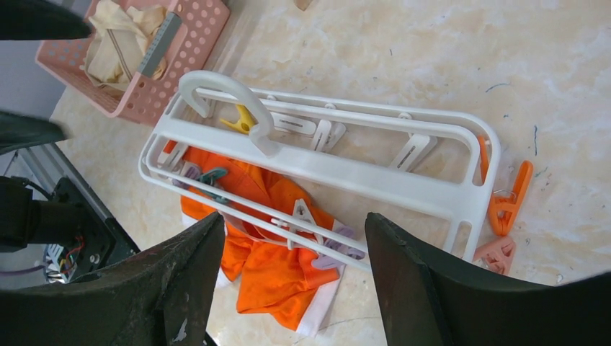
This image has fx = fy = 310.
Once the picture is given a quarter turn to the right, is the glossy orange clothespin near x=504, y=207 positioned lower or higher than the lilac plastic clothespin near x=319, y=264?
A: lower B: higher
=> A: lower
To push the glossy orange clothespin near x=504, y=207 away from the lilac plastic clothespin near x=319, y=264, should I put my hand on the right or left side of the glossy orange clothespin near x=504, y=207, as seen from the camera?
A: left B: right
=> A: left
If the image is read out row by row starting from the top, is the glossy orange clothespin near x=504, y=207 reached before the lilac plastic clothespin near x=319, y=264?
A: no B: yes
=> B: yes
